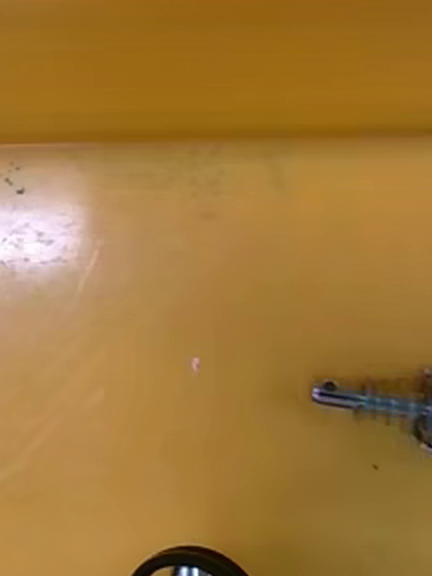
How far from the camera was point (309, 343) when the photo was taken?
161mm

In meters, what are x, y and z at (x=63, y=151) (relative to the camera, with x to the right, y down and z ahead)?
(-0.031, -0.027, 0.157)

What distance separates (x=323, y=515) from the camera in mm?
159

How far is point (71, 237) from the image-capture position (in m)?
0.157

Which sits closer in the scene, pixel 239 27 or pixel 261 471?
pixel 239 27

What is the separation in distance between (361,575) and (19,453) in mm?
73

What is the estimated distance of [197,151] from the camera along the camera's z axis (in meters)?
0.160

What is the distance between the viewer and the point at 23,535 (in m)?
0.153

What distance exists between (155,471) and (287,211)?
2.32 inches

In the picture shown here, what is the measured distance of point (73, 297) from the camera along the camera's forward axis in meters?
0.156

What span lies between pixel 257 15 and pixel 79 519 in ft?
0.333

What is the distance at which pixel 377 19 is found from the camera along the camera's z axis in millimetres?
108

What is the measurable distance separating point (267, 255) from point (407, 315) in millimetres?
31

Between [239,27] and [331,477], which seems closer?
[239,27]

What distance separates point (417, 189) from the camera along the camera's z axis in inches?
6.46

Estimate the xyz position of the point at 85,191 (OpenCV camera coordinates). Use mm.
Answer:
(-26, -19, 157)

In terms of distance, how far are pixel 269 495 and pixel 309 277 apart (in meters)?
0.045

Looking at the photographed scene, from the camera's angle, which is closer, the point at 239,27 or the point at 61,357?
the point at 239,27

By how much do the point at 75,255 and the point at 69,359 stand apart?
21mm

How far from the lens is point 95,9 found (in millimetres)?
99

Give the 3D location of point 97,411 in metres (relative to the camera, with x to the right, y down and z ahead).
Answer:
(-0.024, 0.025, 0.156)
